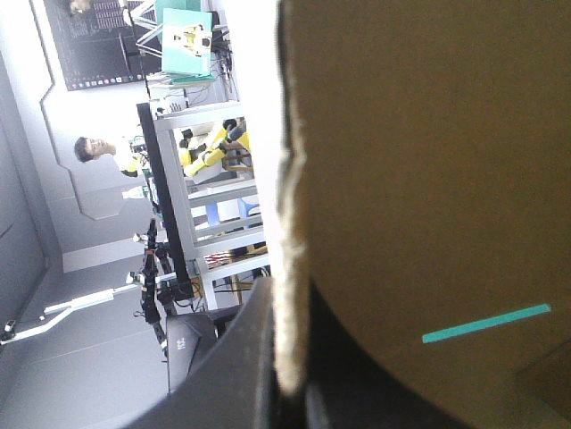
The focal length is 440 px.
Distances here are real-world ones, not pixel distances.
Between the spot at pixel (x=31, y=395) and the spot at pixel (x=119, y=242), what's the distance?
4.8ft

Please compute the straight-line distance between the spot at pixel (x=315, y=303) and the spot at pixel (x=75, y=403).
10.4ft

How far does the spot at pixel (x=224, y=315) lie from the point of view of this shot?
4.2ft

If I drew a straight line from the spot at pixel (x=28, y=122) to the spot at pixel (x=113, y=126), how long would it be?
2.3ft

